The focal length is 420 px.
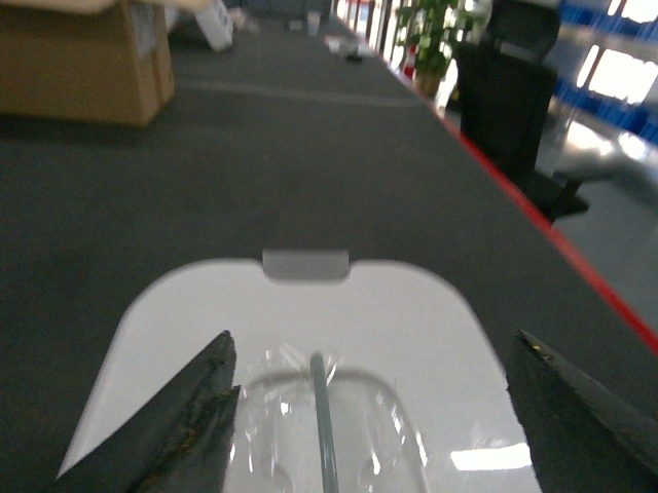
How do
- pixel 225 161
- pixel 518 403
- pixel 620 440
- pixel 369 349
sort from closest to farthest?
pixel 620 440 < pixel 518 403 < pixel 369 349 < pixel 225 161

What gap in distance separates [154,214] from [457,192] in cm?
56.5

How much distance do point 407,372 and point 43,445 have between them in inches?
12.38

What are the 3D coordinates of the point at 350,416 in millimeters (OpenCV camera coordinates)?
(8, 87, 223)

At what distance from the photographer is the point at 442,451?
0.701 feet

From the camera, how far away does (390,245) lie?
65.5 centimetres

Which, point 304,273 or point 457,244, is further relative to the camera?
point 457,244

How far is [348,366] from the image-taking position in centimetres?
24.8

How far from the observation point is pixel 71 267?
1.721 ft

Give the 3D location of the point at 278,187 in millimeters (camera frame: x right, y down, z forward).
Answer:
(-106, -126, 764)

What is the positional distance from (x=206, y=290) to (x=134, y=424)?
0.217 metres

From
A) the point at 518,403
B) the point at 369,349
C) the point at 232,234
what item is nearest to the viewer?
the point at 518,403

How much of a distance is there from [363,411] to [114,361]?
0.142m

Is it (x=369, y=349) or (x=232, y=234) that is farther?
(x=232, y=234)

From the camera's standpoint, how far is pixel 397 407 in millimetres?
231

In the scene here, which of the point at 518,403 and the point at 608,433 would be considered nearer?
the point at 608,433

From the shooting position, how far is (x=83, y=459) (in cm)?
6.6

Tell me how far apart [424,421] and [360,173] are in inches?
26.88

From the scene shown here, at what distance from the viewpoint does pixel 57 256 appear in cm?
54.0

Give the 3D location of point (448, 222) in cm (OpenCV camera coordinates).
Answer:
(20.1, -5.9, 73.7)

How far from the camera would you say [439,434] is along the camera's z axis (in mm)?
221

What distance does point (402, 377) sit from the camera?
0.811 ft

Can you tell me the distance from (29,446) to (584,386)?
422 millimetres
